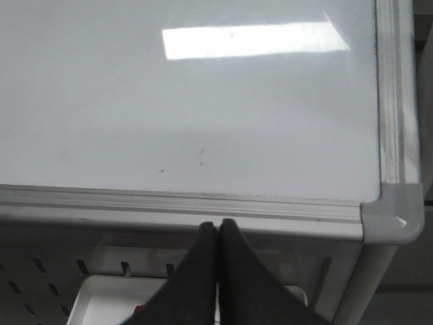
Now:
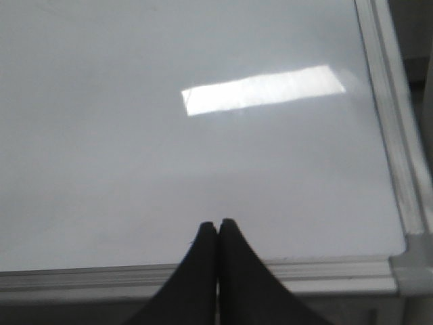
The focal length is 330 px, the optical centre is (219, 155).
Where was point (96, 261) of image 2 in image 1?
[54, 180]
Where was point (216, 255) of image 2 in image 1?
on the gripper
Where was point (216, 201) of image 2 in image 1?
[191, 130]
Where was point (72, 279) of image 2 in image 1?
[27, 196]
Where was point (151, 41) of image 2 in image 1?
out of view
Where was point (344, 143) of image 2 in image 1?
[335, 82]
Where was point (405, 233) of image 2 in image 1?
[380, 182]
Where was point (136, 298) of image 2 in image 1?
[96, 222]
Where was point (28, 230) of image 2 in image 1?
out of view
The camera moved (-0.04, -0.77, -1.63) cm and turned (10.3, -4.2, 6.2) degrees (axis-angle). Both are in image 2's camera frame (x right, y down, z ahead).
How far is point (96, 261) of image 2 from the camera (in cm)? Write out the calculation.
Match in image 1: (54, 180)
Lens distortion: small
Without the rotation = (54, 180) rotated by (-10.3, 4.2, -6.2) degrees = (85, 256)
Parallax in x = 85 - 96 = -11 px
Pixels from centre = 85 - 219 = -134 px
Depth = (focal length * move right - pixels from centre * move ahead) / parallax = (330 * (-0.04) - (-134) * (-1.63)) / (-11) = (-13.2 - 218.42) / (-11) = -231.62 / (-11) = 21.1 cm
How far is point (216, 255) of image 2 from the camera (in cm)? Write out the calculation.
Match in image 1: it moves with the camera, so can't triangulate
Depth by eye ≈ 8.9 cm
